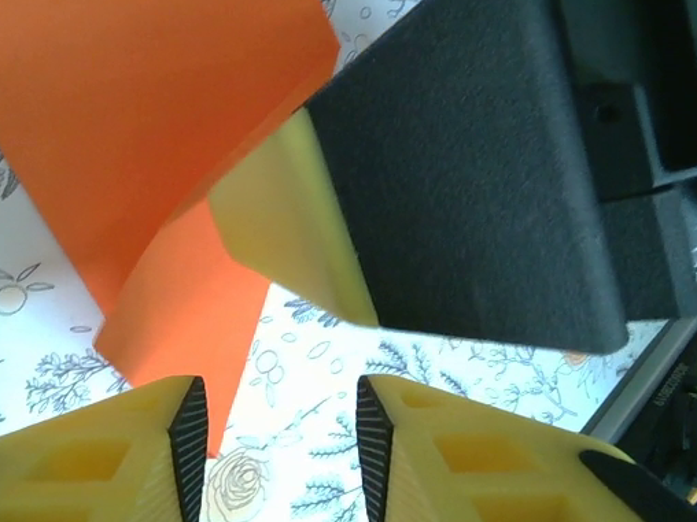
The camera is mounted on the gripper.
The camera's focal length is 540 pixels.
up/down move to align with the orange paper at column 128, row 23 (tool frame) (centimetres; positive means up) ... 4.9
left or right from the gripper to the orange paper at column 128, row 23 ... left
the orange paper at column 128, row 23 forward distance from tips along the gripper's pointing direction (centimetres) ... 10.4
